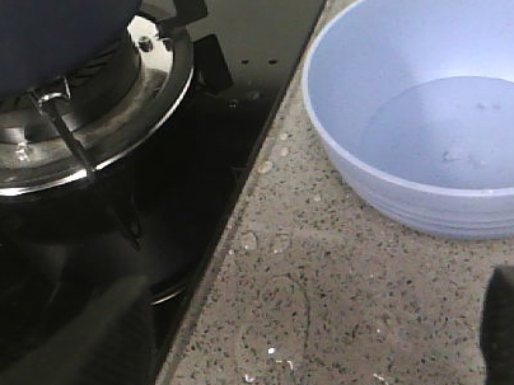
1. I'm aiming for the bowl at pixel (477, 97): left or right from here?
right
2. Tell me the distance from the viewpoint to the bowl. [inches] Leave out the unit.
13
